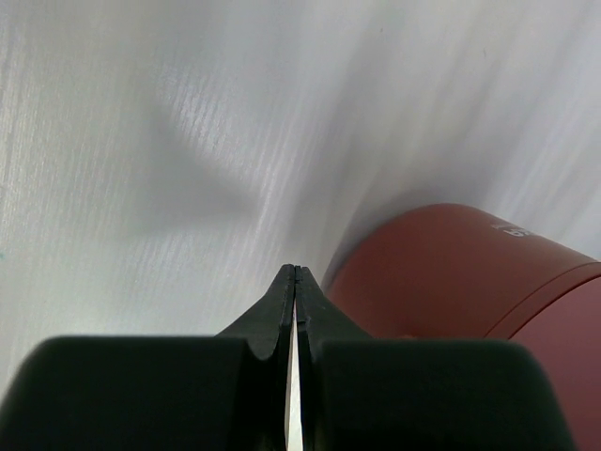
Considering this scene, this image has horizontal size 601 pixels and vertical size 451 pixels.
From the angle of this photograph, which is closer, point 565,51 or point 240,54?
point 240,54

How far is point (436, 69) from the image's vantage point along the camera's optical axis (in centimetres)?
18.6

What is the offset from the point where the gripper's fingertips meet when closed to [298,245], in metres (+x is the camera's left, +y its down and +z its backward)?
(0.000, -0.010, -0.044)

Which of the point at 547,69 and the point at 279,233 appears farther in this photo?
the point at 547,69

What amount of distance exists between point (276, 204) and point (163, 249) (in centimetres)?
5.5

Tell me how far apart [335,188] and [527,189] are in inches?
6.70

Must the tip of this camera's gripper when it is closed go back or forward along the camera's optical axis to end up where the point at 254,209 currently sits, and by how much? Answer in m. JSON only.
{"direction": "forward", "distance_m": 0.023}

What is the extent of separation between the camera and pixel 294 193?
0.585ft

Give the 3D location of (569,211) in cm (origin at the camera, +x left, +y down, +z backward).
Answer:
(-23.1, -1.5, -31.3)

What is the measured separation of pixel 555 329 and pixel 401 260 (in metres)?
0.069

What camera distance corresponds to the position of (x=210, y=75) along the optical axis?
5.47 inches

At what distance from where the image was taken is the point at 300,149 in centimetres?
17.0

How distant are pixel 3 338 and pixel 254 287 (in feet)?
0.348

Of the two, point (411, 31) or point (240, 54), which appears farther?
point (411, 31)

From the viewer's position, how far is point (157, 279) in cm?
16.4

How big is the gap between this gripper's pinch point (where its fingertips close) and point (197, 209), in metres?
0.053

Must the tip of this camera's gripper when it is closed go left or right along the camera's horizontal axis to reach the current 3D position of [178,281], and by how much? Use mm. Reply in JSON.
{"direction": "left", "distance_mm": 55}

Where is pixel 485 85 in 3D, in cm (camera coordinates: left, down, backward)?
(-10.4, -8.2, -20.6)

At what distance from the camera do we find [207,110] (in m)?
0.144

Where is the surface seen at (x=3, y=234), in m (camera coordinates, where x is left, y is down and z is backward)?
(0.107, 0.002, -0.130)

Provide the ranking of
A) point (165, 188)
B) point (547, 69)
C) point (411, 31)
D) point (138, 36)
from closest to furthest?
point (138, 36) < point (165, 188) < point (411, 31) < point (547, 69)

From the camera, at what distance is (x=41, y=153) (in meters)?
0.125

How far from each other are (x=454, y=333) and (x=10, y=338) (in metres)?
0.176

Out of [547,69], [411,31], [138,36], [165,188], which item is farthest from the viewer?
[547,69]

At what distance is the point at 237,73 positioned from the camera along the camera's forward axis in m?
0.143

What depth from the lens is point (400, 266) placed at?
0.583 feet

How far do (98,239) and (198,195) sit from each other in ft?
0.141
